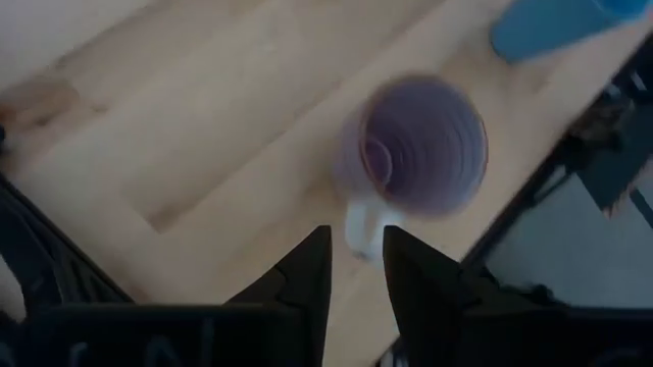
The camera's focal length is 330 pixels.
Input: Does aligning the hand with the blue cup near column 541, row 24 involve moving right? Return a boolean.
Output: True
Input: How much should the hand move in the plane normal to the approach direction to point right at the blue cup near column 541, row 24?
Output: 181 millimetres right, 93 millimetres up.
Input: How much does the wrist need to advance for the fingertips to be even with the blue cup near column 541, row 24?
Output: 232 millimetres.
